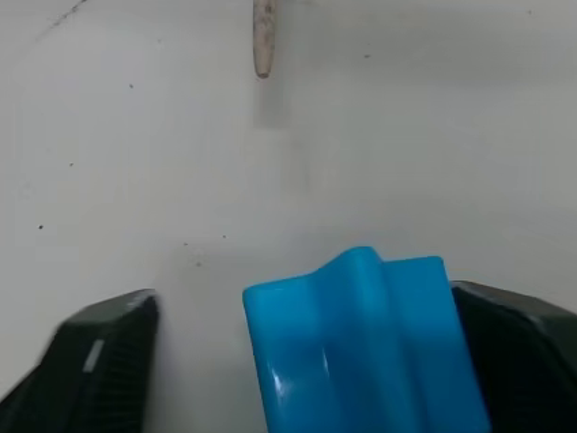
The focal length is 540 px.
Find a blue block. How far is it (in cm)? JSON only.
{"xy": [366, 369], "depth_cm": 7.7}
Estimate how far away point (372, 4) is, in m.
0.13
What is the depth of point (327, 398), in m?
0.08
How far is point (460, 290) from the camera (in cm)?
9.3
